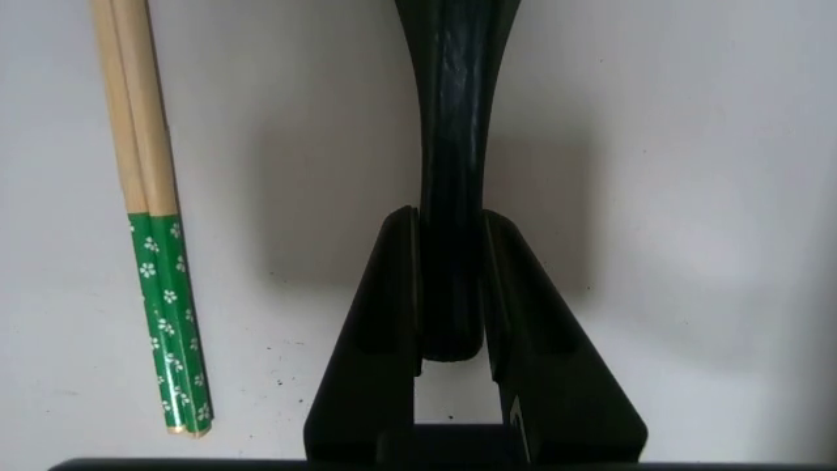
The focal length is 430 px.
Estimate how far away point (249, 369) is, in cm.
13.8
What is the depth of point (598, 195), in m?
0.123
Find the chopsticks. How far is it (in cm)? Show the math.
Location: (149, 224)
Opposite edges: (129, 221), (179, 212)
Apparent span = sqrt((179 - 129)^2 + (221 - 212)^2) = 51 px
Physical span: about 1.4 cm
Distance from the camera = focal length * physical span / apparent span = 430 * 1.4 / 51 = 11.8 cm
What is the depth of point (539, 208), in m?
0.125
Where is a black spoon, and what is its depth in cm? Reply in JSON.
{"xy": [450, 170], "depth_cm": 10.4}
